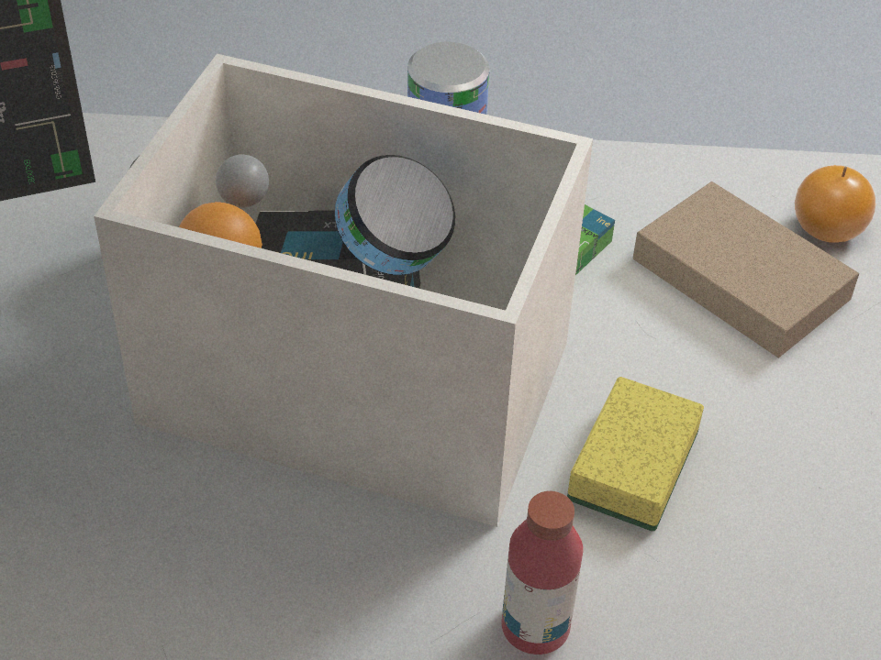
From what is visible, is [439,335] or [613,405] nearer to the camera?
[439,335]

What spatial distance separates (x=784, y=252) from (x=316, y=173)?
412mm

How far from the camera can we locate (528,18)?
9.114 ft

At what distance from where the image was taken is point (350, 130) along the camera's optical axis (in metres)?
1.115

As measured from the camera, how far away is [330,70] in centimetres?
264.9

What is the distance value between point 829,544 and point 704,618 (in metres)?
0.122

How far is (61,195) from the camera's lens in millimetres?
1329

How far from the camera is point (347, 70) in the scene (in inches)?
104.34

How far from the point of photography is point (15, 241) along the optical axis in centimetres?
128.6

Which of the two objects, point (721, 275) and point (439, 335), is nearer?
point (439, 335)

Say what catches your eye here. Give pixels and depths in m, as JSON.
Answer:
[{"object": "sponge", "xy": [635, 453], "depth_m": 1.094}, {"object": "can", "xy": [395, 214], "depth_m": 1.039}]

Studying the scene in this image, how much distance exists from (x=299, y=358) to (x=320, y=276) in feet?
0.295

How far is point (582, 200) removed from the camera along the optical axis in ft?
3.559

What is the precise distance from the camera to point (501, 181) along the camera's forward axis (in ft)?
3.614

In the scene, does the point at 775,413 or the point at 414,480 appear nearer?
the point at 414,480

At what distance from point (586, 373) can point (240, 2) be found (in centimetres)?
180.6

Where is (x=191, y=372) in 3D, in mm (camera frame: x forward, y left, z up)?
(1074, 185, -32)

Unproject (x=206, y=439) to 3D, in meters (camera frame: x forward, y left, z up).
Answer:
(1.128, 0.182, -0.086)
